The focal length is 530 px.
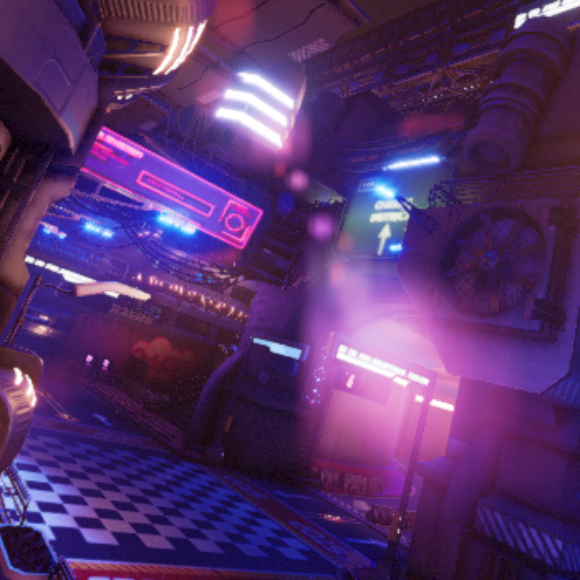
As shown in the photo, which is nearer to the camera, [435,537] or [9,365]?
[9,365]

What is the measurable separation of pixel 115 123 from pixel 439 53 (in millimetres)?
45000

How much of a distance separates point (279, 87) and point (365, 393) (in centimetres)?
5091

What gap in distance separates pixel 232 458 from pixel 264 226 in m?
13.3

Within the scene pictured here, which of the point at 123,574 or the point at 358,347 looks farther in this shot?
the point at 358,347

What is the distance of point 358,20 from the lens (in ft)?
33.2

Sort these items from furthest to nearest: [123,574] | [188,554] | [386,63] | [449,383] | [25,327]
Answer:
[449,383], [386,63], [25,327], [188,554], [123,574]

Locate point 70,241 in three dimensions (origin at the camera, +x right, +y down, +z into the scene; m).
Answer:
(-19.02, -4.54, 46.71)

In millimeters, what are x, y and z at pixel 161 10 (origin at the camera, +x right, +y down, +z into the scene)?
(-1330, -2888, 5121)

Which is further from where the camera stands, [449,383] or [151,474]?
[449,383]

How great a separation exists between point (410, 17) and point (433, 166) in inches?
1482

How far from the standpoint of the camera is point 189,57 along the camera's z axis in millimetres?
13305

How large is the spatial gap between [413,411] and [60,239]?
52.7m

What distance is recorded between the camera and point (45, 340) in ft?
160

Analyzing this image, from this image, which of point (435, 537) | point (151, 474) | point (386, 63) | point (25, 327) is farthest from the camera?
point (386, 63)

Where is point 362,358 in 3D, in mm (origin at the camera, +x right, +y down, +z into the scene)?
(2398, 2119, 17968)

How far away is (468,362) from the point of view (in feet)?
57.3

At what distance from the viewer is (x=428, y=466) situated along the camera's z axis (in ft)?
74.2

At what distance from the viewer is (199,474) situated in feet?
92.5

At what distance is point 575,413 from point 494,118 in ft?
40.9

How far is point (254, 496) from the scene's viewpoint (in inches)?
1083

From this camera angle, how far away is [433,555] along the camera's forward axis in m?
20.3

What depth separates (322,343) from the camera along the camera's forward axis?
3592 cm
